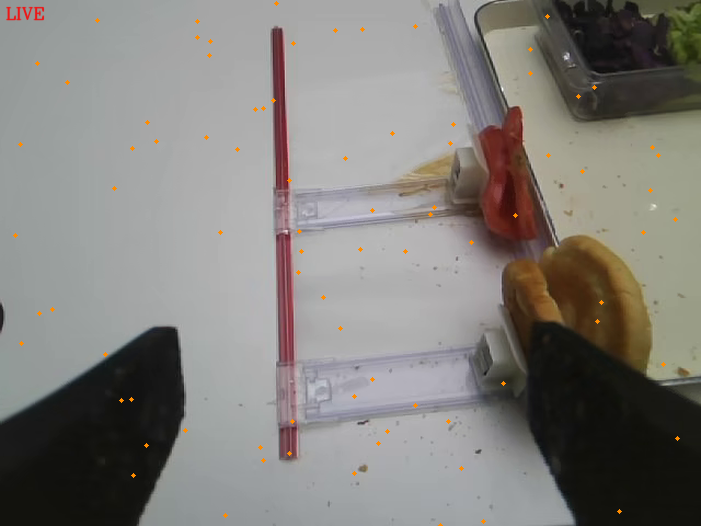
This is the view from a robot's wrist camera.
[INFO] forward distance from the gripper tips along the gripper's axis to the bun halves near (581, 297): 148 millimetres.
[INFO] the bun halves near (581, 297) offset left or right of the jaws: Right by 120 millimetres.
